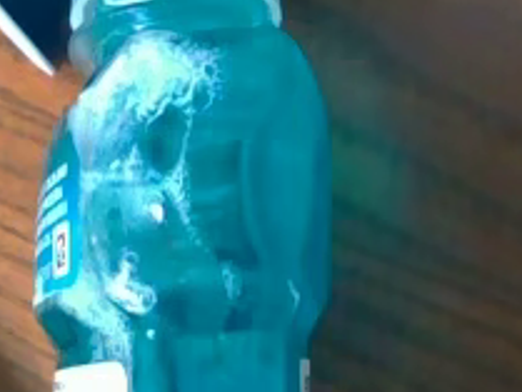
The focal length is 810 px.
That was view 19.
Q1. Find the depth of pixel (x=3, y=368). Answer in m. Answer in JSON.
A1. {"estimate_m": 0.163}

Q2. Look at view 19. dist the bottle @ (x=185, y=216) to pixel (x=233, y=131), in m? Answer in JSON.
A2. {"estimate_m": 0.010}

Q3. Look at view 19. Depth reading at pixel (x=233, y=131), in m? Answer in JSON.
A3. {"estimate_m": 0.080}

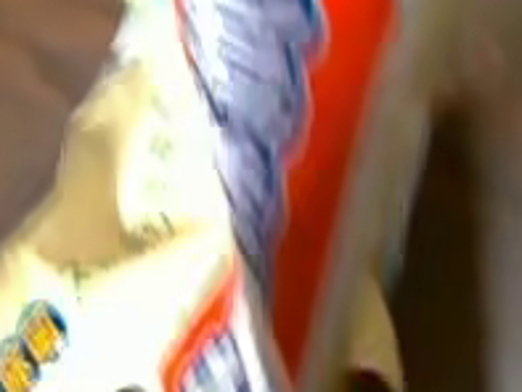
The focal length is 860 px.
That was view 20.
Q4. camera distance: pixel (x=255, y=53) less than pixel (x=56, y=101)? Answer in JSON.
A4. {"estimate": true}

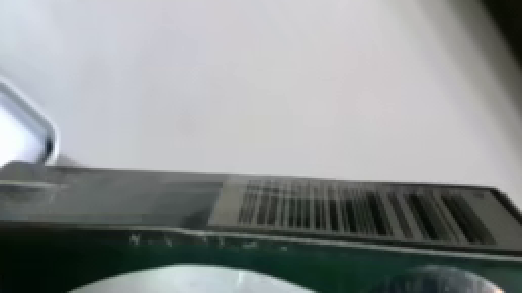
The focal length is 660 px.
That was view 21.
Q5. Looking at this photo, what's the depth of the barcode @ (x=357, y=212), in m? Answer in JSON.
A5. {"estimate_m": 0.074}

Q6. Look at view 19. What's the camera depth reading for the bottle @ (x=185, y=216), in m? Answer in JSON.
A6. {"estimate_m": 0.077}

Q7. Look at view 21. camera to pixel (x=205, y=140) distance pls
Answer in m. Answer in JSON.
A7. {"estimate_m": 0.603}

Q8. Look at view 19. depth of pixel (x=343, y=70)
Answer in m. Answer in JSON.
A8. {"estimate_m": 0.152}

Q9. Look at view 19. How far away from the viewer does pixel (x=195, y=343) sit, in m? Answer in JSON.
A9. {"estimate_m": 0.074}

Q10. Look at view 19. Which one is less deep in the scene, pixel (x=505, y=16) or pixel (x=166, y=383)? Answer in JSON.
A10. {"estimate": "pixel (x=166, y=383)"}

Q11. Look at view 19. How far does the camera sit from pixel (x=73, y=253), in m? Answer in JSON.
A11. {"estimate_m": 0.079}

